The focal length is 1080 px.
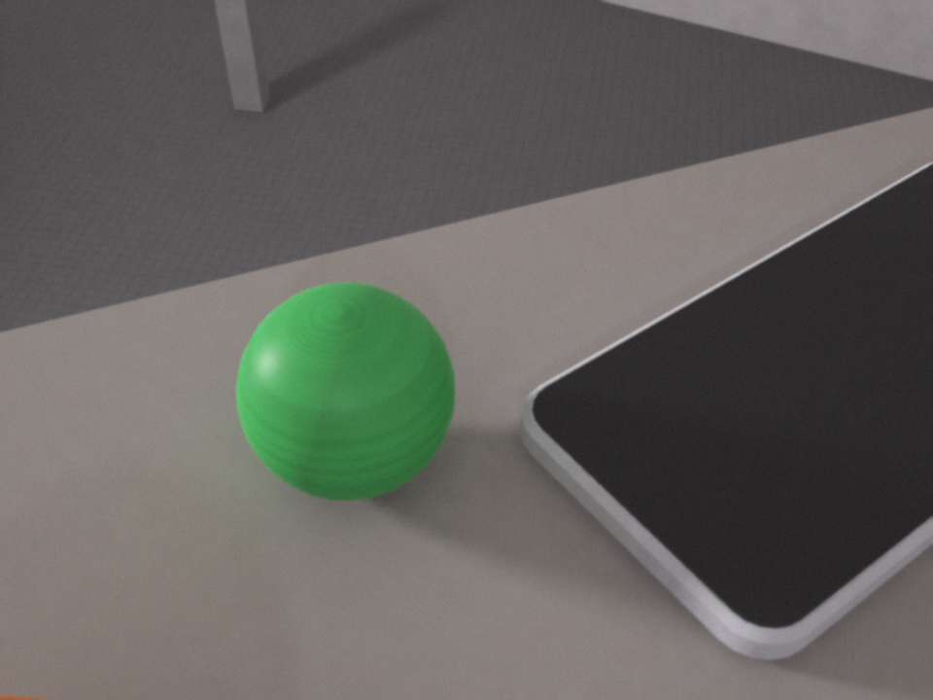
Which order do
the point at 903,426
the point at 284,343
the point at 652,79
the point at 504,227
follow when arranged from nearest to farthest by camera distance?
1. the point at 284,343
2. the point at 903,426
3. the point at 504,227
4. the point at 652,79

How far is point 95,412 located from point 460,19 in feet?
7.69

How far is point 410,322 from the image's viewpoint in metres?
0.19

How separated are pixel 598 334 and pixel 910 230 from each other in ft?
0.26

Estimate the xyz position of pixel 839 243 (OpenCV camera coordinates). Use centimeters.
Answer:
(8.5, -2.4, 24.6)

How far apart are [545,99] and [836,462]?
207.9 centimetres

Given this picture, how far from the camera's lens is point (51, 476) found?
0.691ft

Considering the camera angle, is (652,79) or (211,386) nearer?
(211,386)

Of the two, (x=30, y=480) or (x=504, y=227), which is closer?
(x=30, y=480)

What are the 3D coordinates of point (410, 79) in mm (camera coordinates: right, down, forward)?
(-117, -567, 2267)

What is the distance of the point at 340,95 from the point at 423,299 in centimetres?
205.8

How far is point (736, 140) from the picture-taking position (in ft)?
6.90

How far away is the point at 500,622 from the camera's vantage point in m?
0.19

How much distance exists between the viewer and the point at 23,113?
2.19m

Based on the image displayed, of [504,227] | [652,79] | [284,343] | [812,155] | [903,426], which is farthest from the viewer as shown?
[652,79]

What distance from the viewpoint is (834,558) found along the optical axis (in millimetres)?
187

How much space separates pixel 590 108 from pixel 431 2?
0.55 meters

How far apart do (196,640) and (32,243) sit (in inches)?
73.58

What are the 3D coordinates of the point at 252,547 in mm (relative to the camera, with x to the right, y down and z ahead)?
(-39, 36, 199)

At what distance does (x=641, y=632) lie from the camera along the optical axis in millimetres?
186

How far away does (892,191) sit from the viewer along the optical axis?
259 mm

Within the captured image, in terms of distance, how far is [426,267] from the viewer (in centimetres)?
25.3
